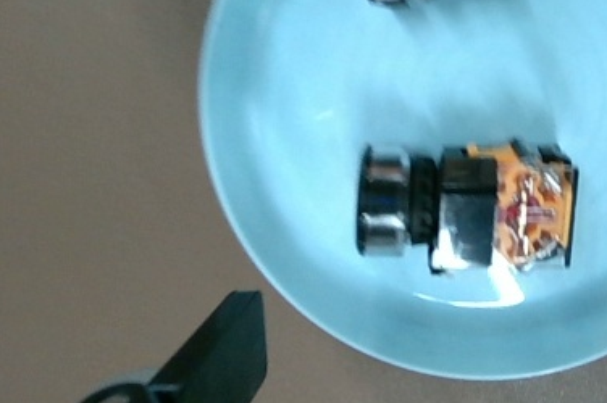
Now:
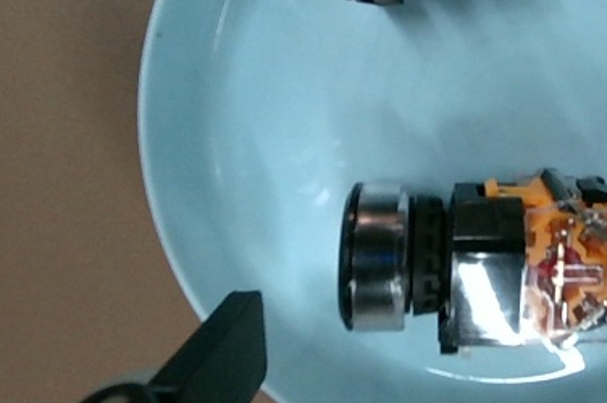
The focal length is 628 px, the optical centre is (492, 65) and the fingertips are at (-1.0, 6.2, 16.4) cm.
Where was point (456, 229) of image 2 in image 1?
[444, 179]
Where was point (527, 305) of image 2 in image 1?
[498, 238]
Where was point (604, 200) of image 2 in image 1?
[558, 160]
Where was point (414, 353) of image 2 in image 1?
[410, 276]
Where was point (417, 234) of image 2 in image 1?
[415, 183]
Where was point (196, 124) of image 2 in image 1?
[242, 95]
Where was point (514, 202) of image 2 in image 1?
[489, 161]
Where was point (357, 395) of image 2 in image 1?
[364, 312]
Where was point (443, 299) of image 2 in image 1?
[433, 233]
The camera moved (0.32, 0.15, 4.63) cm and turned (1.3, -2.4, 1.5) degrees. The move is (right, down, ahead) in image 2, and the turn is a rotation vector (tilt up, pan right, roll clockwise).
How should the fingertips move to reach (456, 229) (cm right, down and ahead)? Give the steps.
In image 1: (444, 179)
Lens distortion: small
Corrected for the turn = (444, 179) rotated by (-1.3, 2.4, -1.5) degrees = (473, 194)
Disparity in y = 194 - 229 = -35 px
Pixels from centre = 194 - 65 = 129 px
Depth = (focal length × move down - pixels from centre × move ahead) / disparity = (628 × 0.15 - 129 × 4.63) / (-35) = (94.2 - 597.27) / (-35) = -503.07 / (-35) = 14.4 cm
Right of the camera = (x - centre x) × depth / focal length = (456 - 492) × 14.4 / 628 = -0.8 cm
Down from the camera = (y - centre y) × depth / focal length = (229 - 65) × 14.4 / 628 = 3.8 cm
Offset = (right, down, depth) - fingertips = (-0.8, 3.8, 14.4) - (-1.0, 6.2, 16.4) = (0.2, -2.4, -2.0) cm
Between the fingers? no
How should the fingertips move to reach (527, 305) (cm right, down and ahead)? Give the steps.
In image 1: (498, 238)
Lens distortion: small
Corrected for the turn = (498, 238) rotated by (-1.3, 2.4, -1.5) degrees = (529, 253)
Disparity in y = 253 - 305 = -52 px
Pixels from centre = 253 - 65 = 188 px
Depth = (focal length × move down - pixels from centre × move ahead) / disparity = (628 × 0.15 - 188 × 4.63) / (-52) = (94.2 - 870.44) / (-52) = -776.24 / (-52) = 14.9 cm
Right of the camera = (x - centre x) × depth / focal length = (527 - 492) × 14.9 / 628 = 0.8 cm
Down from the camera = (y - centre y) × depth / focal length = (305 - 65) × 14.9 / 628 = 5.7 cm
Offset = (right, down, depth) - fingertips = (0.8, 5.7, 14.9) - (-1.0, 6.2, 16.4) = (1.8, -0.5, -1.5) cm
Between the fingers? yes
